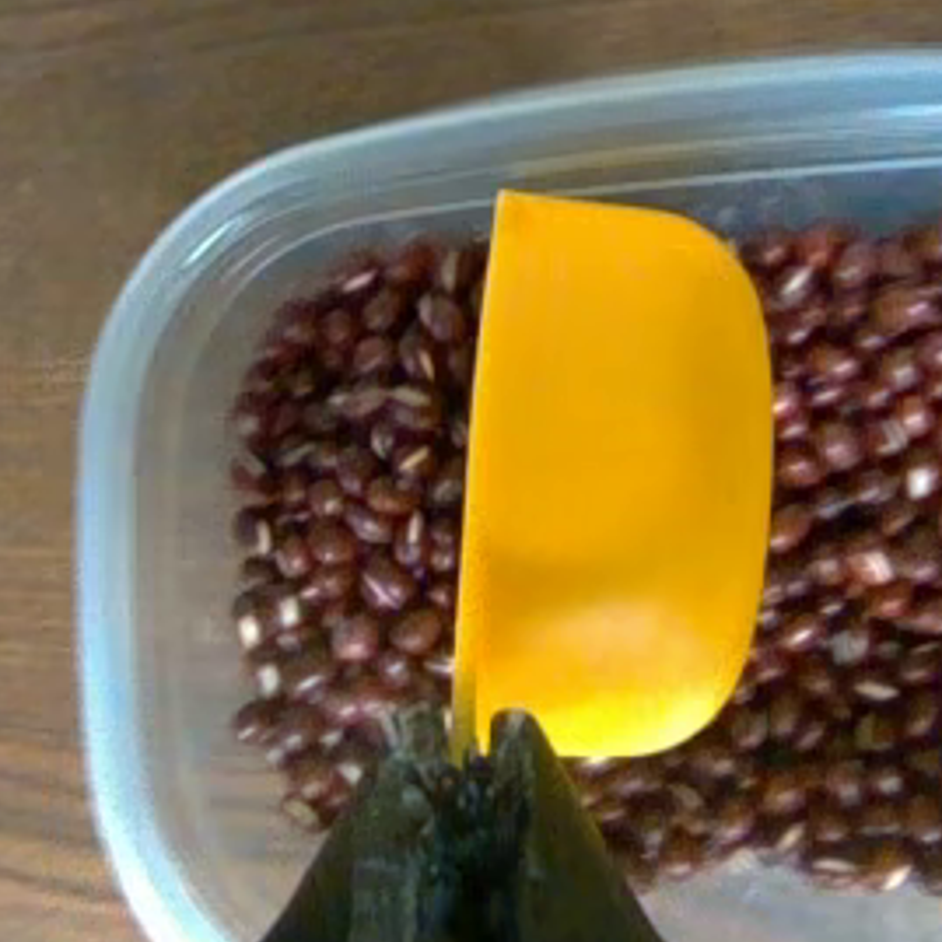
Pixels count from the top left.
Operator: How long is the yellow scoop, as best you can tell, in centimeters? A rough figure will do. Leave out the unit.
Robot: 6
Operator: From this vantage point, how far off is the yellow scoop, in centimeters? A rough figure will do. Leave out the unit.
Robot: 11
